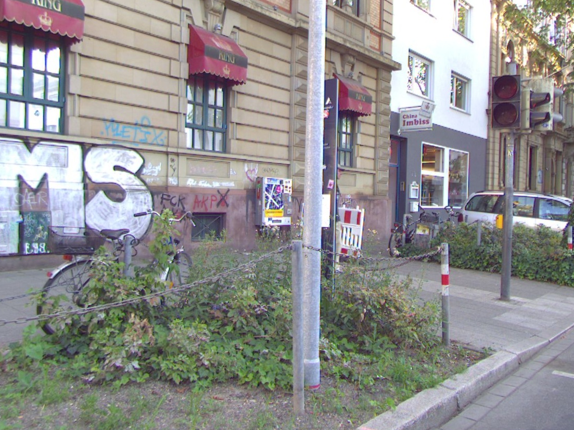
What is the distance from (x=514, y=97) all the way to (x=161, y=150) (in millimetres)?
6021

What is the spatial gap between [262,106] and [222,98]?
1.16 meters

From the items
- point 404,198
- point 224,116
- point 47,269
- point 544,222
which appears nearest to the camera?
point 47,269

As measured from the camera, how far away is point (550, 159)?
29.9 metres

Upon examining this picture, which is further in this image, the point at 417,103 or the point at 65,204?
the point at 417,103

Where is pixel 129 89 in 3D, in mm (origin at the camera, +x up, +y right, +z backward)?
(2135, -2781, -8929)

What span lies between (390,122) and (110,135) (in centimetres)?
979

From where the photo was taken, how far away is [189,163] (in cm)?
1001

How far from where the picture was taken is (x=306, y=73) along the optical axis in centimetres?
362

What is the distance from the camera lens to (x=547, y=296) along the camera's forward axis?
795cm

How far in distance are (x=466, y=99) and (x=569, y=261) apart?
1270 cm

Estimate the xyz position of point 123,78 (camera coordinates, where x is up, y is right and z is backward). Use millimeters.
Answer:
(2291, -2857, -8823)

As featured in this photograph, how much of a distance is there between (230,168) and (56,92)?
3.79m

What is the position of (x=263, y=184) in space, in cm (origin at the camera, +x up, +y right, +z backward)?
(65, -51, -1108)

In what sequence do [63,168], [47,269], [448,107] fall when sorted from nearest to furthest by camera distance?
1. [47,269]
2. [63,168]
3. [448,107]

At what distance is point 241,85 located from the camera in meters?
11.1

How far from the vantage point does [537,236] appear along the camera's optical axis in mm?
11594

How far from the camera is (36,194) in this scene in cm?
769

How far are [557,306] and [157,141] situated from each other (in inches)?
278

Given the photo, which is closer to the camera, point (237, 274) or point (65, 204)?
point (237, 274)

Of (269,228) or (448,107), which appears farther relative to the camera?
(448,107)

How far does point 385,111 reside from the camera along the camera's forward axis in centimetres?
1533

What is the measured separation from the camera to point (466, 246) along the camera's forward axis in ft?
34.3
